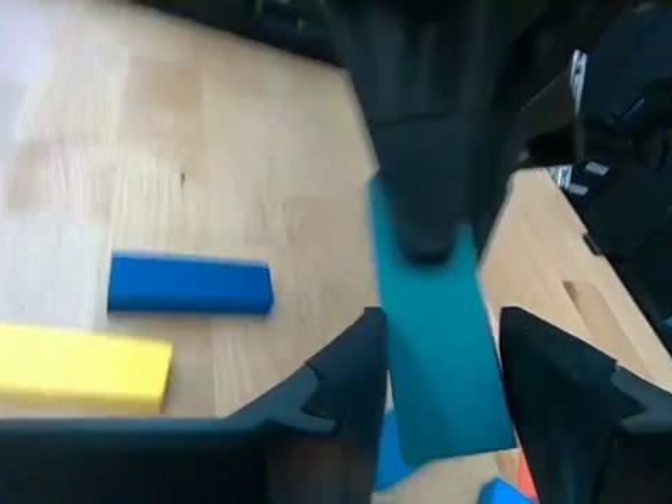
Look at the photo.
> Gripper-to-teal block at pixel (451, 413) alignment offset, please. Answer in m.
Shift it 0.000 metres right and 0.006 metres down.
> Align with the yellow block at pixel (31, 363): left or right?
Should be left.
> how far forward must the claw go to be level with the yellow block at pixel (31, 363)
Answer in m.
About 0.041 metres, forward only.
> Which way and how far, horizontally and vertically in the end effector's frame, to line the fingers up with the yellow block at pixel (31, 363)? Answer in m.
It's 0.142 metres left and 0.035 metres down.
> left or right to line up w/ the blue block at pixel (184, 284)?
Going by the photo, left.
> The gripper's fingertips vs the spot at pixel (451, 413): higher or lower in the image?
The gripper's fingertips are higher in the image.
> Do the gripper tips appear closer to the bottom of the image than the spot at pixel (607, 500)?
No.
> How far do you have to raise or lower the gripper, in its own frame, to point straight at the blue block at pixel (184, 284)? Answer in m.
Shift 0.028 metres down.
